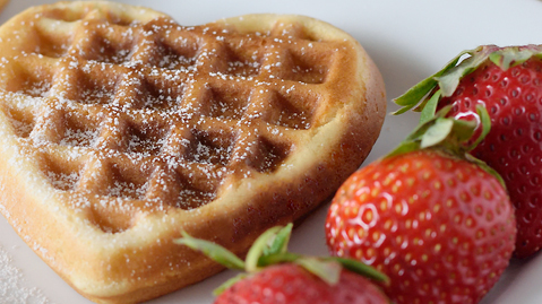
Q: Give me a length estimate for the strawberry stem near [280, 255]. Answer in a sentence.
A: It's about 3.5 centimeters long.
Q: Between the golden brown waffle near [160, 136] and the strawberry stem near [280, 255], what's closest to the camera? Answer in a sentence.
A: I'd say the strawberry stem.
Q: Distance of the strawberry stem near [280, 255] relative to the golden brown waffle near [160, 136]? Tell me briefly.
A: Straight line: 6.3 centimeters.
